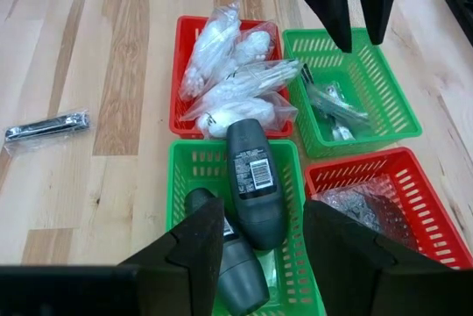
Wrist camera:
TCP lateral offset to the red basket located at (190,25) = left: 0.063m
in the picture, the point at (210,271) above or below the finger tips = below
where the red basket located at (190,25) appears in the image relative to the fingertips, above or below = above
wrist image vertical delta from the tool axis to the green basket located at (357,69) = up: 0.037m
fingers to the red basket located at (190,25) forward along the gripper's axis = 0.258m
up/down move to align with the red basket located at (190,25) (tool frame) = up: 0.086m
